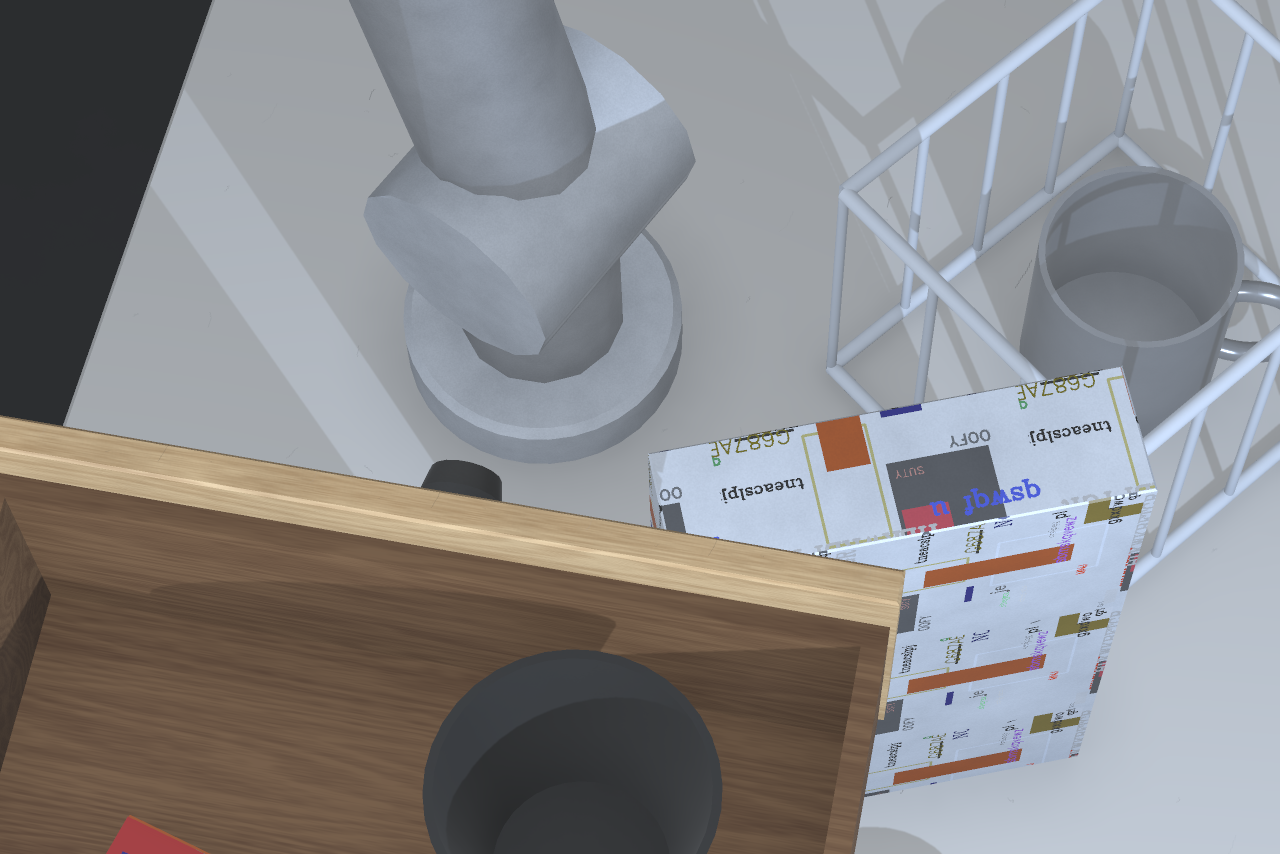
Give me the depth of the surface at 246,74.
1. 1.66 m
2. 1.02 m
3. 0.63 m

1

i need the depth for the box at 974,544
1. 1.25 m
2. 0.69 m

1

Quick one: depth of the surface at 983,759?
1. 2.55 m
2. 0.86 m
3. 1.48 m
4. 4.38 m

3

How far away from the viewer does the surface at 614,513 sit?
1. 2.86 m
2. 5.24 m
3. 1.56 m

3

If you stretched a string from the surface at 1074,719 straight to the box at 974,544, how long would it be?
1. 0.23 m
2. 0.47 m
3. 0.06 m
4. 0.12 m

1

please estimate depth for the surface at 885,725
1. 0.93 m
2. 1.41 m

2

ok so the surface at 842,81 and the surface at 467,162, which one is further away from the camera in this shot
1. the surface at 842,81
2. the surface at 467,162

1

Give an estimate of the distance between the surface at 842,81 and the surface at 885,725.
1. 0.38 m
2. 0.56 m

1

